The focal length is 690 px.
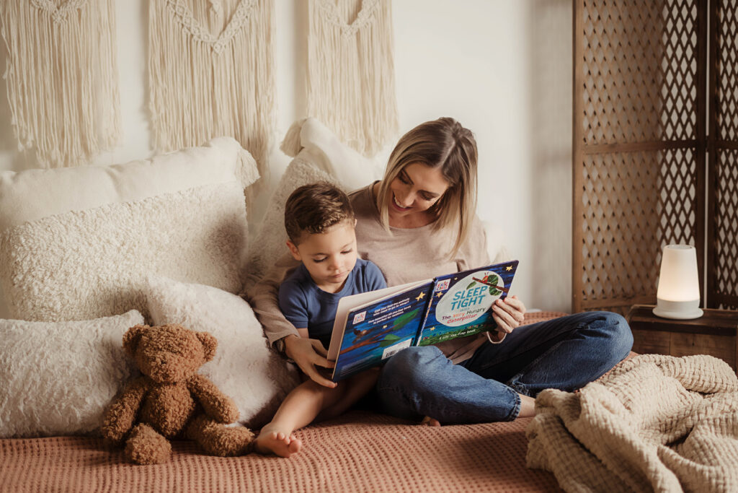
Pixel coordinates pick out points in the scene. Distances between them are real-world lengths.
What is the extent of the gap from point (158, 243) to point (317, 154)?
1.66 feet

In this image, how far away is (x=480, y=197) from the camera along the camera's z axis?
2455mm

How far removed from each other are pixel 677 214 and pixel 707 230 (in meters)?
0.13

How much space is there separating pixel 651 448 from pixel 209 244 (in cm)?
108

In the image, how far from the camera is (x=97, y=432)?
139cm

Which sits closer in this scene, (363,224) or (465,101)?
(363,224)

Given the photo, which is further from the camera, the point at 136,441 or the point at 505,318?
the point at 505,318

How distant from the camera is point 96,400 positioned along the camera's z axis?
1373 mm

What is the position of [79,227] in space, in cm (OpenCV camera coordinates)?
(-66, -4, 157)

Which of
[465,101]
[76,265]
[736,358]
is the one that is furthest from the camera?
[465,101]

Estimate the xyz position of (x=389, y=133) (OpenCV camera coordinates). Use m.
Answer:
(0.07, -0.36, 2.18)

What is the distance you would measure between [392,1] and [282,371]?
128 centimetres

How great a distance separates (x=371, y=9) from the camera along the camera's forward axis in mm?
2102

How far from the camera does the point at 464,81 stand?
235cm

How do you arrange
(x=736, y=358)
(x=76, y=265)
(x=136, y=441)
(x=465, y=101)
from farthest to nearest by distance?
(x=465, y=101), (x=736, y=358), (x=76, y=265), (x=136, y=441)

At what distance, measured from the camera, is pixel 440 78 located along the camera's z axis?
230cm

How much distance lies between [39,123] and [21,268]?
460mm

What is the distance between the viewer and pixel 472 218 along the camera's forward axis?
68.6 inches

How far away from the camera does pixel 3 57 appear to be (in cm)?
175

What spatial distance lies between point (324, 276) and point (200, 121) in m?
0.71

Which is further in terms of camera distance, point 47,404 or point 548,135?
point 548,135

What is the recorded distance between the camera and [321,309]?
1.57m

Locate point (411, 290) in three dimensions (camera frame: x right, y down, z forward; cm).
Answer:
(8, 9, 137)
